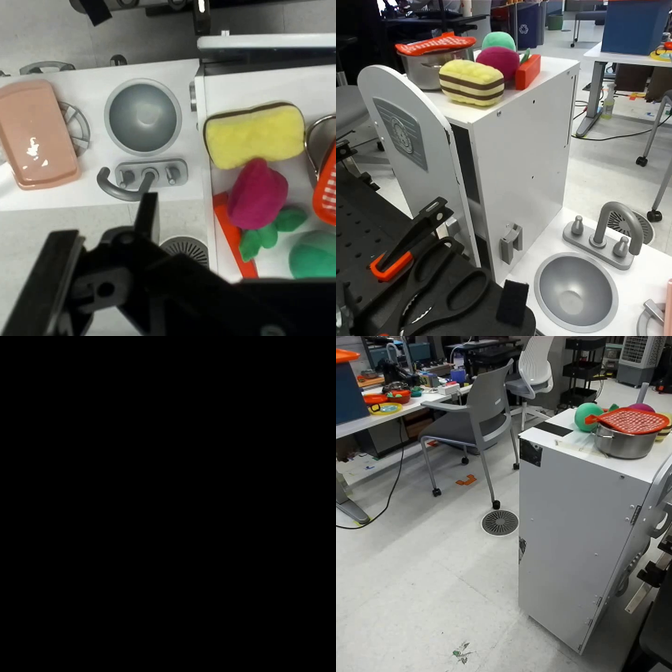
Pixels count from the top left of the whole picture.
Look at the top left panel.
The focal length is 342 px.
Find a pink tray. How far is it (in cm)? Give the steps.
Pixel: (29, 111)
Opposite edges: (14, 84), (52, 187)
Apparent size = √((52 − 14)² + (187 − 84)²) = 110 px
Actual size ≈ 23.0 cm
Distance = focal length × actual size / apparent size = 342 × 23.0 / 110 = 71.5 cm
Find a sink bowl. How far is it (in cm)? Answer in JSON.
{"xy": [143, 119], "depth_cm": 75.9}
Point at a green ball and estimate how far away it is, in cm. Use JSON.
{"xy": [325, 256], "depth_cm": 31.6}
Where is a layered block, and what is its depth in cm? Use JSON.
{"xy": [255, 135], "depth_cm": 28.5}
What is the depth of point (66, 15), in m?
1.128
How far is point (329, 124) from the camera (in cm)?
29.9
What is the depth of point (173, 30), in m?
1.123
